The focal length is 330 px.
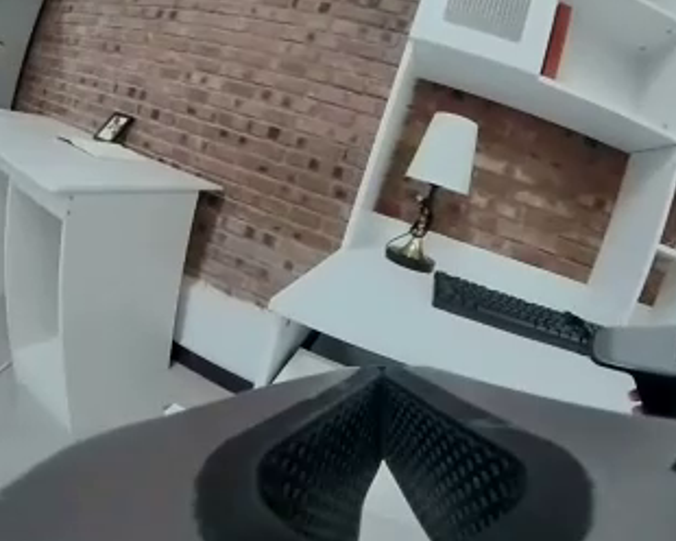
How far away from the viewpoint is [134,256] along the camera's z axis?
2.867 ft

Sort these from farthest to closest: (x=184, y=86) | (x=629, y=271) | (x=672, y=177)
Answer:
(x=184, y=86), (x=629, y=271), (x=672, y=177)

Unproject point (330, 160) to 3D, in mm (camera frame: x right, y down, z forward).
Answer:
(-29, -354, 1025)

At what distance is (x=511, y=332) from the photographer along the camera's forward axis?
1.774ft

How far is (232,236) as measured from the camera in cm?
117.8

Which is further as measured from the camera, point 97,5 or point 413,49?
point 97,5

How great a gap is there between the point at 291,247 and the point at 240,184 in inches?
11.27

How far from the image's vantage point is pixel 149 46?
1.092 m

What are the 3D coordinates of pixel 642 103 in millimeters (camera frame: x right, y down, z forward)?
(881, -454, 639)

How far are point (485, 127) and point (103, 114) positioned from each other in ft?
5.122

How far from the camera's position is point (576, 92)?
54.4 centimetres

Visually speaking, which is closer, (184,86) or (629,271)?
(629,271)

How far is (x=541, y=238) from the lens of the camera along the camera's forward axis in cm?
92.0

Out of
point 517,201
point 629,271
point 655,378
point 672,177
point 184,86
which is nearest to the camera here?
point 655,378

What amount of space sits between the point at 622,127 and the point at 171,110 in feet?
4.890

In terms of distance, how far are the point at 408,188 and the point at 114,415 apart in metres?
1.235

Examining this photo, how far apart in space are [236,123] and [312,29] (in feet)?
1.382

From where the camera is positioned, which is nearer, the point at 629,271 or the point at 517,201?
the point at 629,271

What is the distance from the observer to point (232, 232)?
117.4cm

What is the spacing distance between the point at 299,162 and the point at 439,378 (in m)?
1.038

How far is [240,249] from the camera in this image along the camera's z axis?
1183 mm

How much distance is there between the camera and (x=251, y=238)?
3.810 feet

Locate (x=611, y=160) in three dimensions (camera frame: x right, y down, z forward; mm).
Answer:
(866, -322, 797)
